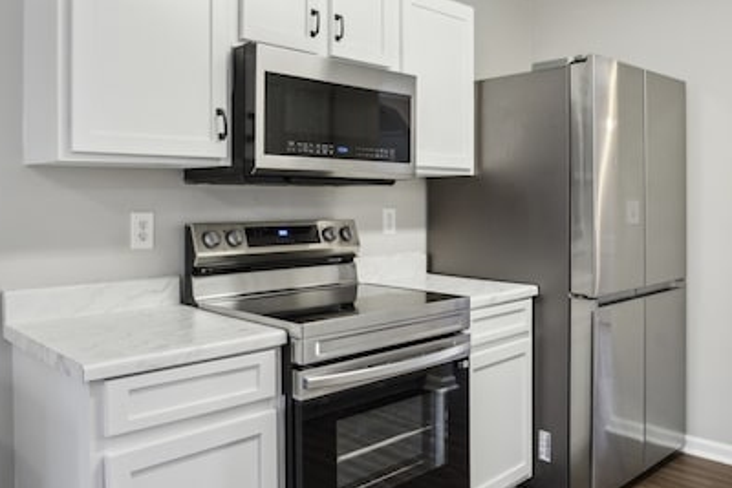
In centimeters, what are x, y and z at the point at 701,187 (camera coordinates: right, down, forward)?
(170, -29, 342)

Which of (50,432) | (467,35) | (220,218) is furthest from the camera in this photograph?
(467,35)

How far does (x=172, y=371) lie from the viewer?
1.68 meters

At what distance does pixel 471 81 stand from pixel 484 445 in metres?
1.55

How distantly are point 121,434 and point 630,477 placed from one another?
2358mm

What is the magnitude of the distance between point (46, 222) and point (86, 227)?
0.42 ft

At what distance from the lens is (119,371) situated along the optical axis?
1.58 meters

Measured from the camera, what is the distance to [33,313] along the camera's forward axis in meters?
2.04

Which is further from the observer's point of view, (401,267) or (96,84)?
(401,267)

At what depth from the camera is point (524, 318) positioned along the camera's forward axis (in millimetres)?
2884

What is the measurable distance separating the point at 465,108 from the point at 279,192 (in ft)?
3.07

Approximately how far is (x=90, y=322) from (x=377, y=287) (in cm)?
113

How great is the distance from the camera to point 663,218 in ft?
10.6

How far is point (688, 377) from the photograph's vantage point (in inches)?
137

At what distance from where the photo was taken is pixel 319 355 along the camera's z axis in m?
1.93

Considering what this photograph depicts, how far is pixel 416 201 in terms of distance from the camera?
333 cm

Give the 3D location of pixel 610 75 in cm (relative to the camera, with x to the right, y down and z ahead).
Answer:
(103, -71, 281)

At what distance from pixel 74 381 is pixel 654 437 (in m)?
2.67

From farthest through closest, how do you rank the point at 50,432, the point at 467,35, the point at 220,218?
the point at 467,35 > the point at 220,218 > the point at 50,432

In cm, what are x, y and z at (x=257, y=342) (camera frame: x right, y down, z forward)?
(-30, 27, 185)

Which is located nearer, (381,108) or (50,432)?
(50,432)

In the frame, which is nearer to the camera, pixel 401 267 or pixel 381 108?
pixel 381 108

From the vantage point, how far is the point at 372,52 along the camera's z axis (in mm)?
2520
